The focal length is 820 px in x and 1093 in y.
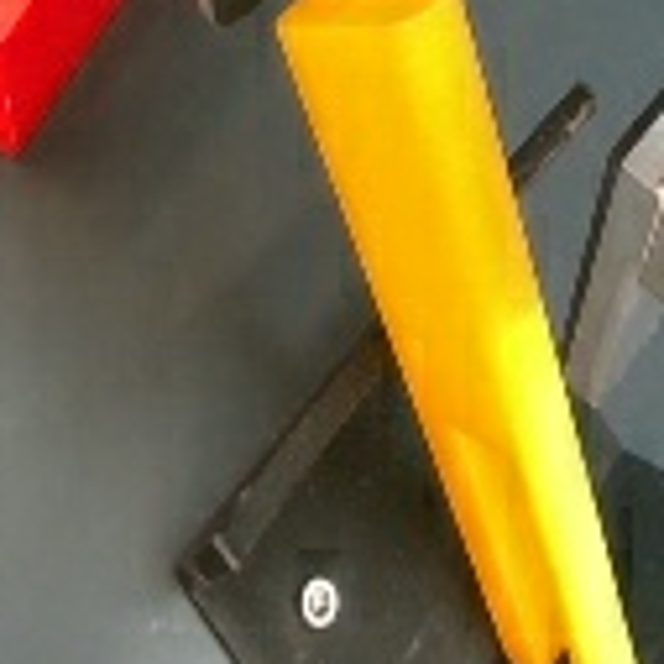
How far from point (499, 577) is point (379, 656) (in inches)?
1.54

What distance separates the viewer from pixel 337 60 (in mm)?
140

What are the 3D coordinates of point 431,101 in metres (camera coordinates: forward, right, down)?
(0.131, 0.016, -0.028)

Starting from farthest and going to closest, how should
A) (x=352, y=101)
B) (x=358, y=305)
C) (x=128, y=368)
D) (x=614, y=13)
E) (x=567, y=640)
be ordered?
1. (x=614, y=13)
2. (x=358, y=305)
3. (x=128, y=368)
4. (x=567, y=640)
5. (x=352, y=101)

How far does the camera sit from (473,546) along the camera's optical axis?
0.681 feet

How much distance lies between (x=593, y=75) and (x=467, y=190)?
17.7 cm

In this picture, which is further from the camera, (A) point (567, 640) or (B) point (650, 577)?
(B) point (650, 577)

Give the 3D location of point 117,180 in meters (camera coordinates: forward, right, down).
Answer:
(0.234, -0.061, -0.033)

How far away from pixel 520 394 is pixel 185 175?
12.2 cm

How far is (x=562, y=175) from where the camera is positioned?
0.279m

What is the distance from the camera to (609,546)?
9.40 inches

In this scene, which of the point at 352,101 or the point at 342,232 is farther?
the point at 342,232

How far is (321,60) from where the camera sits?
0.472 ft

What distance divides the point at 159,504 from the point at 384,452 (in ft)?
0.206

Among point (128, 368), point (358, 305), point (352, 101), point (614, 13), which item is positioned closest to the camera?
point (352, 101)

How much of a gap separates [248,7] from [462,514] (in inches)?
4.06

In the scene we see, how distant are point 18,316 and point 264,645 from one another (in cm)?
9.2

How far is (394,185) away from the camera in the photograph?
146mm

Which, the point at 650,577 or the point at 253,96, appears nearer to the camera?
the point at 650,577

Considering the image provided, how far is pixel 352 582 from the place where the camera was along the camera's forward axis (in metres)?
0.224

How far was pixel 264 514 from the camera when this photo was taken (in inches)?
6.30

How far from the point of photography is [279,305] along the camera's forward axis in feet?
0.791

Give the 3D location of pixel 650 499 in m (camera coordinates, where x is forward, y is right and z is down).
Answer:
(0.243, 0.096, 0.038)
